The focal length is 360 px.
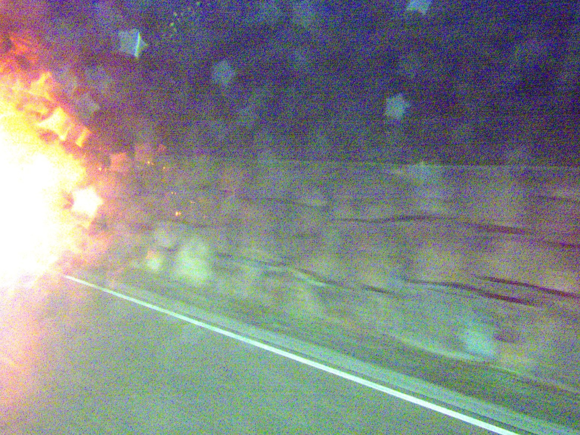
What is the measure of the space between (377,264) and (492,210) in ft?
5.40

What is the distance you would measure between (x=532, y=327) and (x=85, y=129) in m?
17.0

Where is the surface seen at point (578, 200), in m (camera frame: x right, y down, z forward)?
(3.44, -0.20, 4.38)

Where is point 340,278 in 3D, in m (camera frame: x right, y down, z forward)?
(0.78, 0.91, 5.52)

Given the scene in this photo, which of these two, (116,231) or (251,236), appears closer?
(251,236)

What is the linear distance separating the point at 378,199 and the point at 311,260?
54.8 inches

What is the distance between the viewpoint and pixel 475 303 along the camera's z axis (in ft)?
15.1

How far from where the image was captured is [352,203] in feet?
18.6

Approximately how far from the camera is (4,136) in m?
18.9

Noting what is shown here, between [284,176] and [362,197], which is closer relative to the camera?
[362,197]

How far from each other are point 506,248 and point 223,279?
449 centimetres

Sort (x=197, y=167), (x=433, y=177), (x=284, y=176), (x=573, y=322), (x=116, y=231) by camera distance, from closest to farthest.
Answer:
(x=573, y=322)
(x=433, y=177)
(x=284, y=176)
(x=197, y=167)
(x=116, y=231)

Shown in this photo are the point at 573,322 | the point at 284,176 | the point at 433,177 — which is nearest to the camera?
the point at 573,322

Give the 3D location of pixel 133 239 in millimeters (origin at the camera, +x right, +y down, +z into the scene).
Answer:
(-3470, 474, 7804)

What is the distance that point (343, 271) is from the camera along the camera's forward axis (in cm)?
552

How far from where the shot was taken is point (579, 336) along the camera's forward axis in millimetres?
4035

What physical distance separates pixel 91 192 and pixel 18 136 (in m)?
13.8

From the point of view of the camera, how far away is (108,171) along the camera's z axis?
893 cm

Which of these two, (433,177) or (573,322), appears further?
(433,177)

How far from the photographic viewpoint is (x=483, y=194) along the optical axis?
487 cm

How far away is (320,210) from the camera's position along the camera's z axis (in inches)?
237

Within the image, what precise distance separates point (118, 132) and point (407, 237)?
42.6ft

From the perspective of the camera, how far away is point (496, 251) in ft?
15.3
